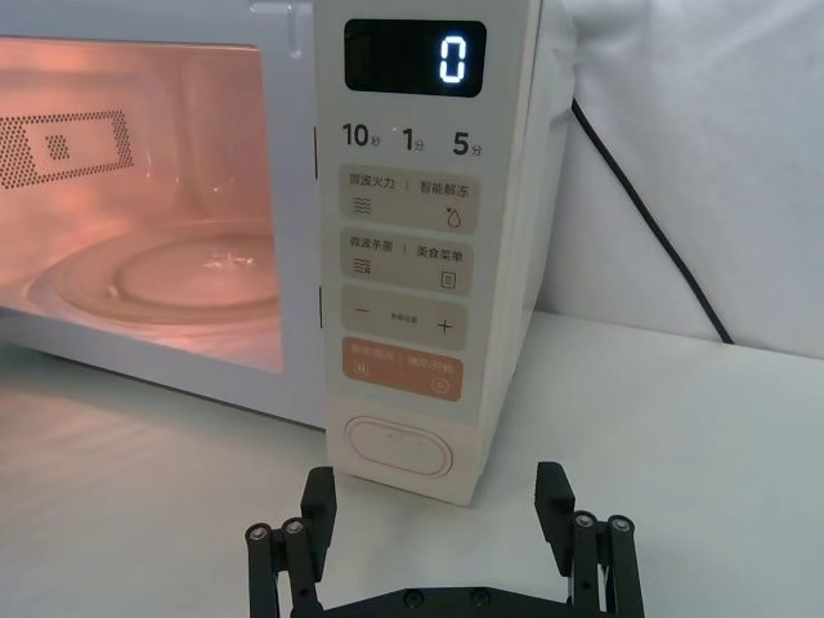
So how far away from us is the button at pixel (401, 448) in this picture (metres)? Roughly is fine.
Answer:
0.26 metres
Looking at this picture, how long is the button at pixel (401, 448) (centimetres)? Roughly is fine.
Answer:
6 centimetres
